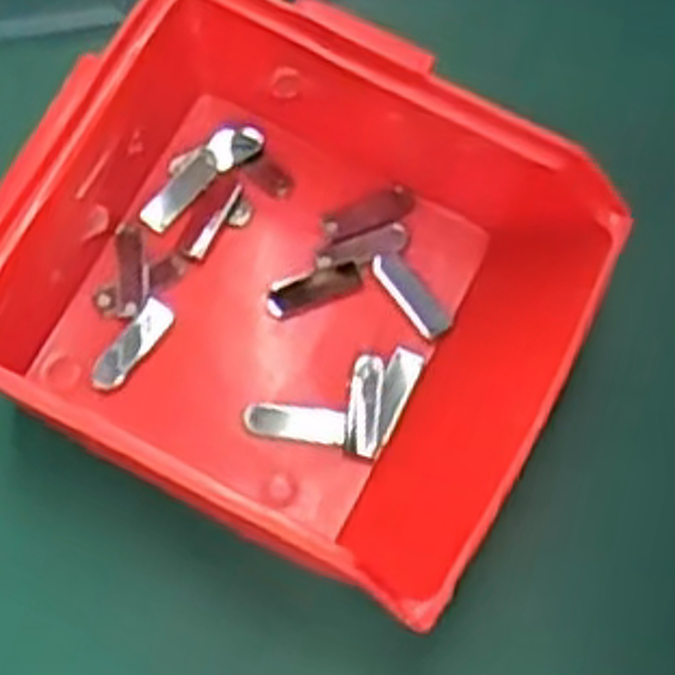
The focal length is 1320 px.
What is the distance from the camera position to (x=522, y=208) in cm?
35.6

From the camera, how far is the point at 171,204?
15.25 inches

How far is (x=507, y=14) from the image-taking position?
0.42 metres

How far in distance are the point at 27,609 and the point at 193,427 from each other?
0.218 feet

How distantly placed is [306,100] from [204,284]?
0.06 metres

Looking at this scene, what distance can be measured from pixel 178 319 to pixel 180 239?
2.5 cm

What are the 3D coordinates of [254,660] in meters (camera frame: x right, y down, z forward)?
(-0.022, 0.085, 0.353)

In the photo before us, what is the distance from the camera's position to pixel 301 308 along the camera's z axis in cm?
37.9

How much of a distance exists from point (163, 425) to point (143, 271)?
0.150ft

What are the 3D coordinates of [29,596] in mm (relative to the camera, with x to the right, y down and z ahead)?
(-83, 70, 355)

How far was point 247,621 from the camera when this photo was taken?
35.5 cm

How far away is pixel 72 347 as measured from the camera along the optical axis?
377mm

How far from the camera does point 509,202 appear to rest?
360 millimetres

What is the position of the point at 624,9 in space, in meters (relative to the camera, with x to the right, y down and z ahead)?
(0.091, -0.104, 0.423)

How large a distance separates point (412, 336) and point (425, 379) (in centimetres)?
2.1

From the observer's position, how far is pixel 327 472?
37.0 centimetres

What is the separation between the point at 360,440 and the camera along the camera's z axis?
373mm
